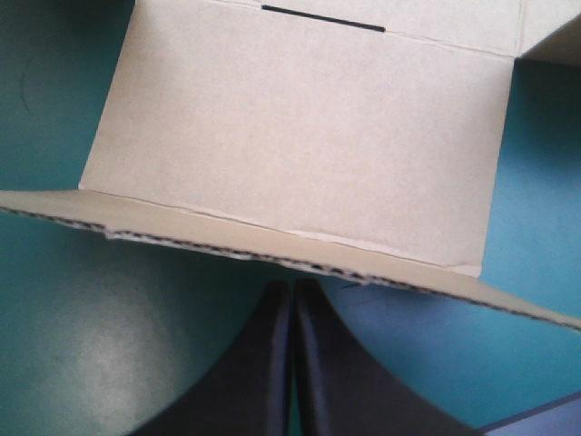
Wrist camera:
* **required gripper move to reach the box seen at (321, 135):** 0.6 in to the right, 1.0 in up, 3.8 in forward
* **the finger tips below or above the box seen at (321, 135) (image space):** below
